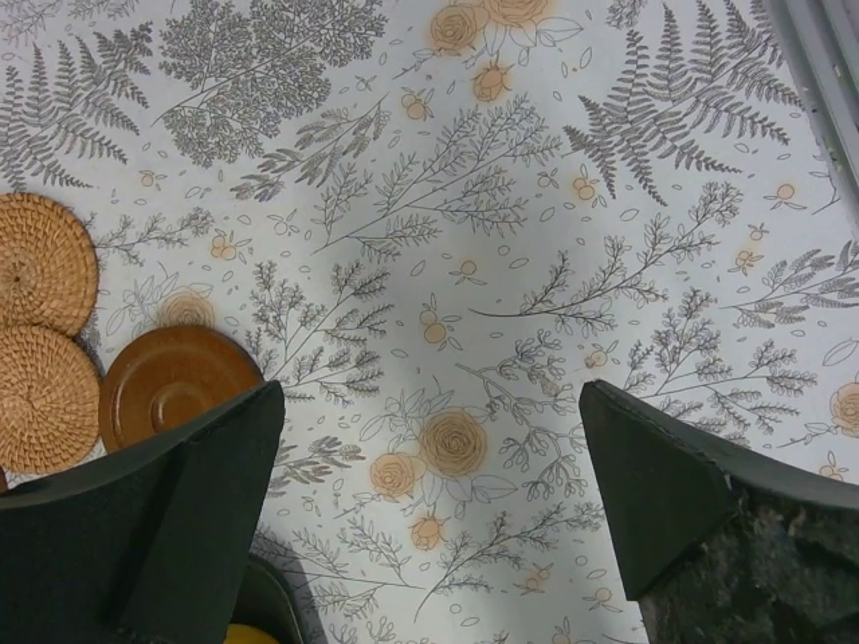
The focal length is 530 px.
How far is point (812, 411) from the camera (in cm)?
28.4
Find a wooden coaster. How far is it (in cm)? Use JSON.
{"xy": [177, 372], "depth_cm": 32.0}
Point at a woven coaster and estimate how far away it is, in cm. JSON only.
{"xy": [48, 269], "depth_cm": 33.2}
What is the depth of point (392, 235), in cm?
31.0
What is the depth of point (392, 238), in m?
0.31
